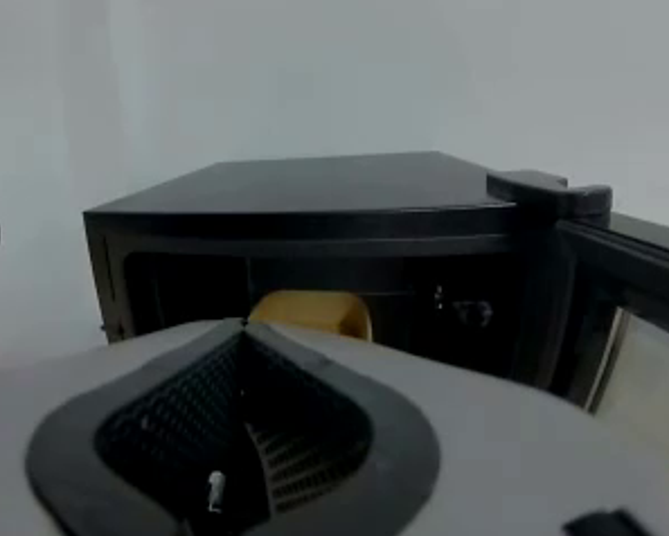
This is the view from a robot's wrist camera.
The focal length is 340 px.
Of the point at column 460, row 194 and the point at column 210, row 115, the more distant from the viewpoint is the point at column 210, row 115.
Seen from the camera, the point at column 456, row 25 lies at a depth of 460 millimetres.
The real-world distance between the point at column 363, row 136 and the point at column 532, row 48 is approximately 326 millimetres.
